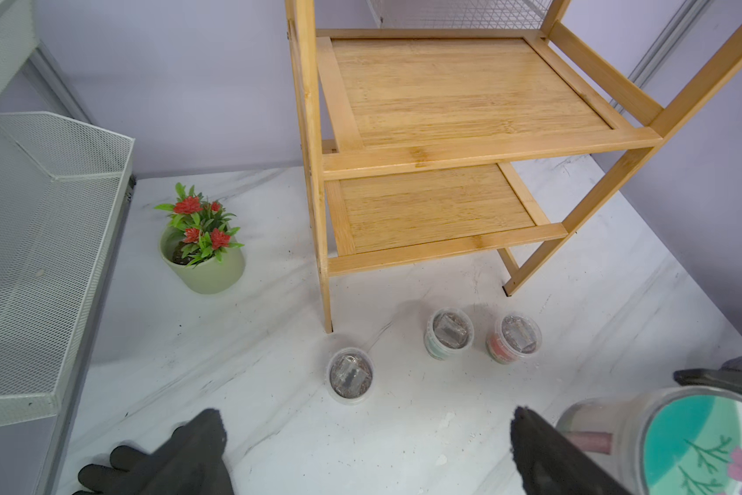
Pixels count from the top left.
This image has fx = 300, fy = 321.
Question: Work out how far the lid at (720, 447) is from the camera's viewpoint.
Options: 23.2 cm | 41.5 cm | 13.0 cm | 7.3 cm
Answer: 13.0 cm

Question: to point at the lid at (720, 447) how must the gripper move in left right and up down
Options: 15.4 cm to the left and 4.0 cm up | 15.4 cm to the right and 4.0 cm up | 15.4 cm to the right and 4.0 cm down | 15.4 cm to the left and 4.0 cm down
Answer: 15.4 cm to the right and 4.0 cm down

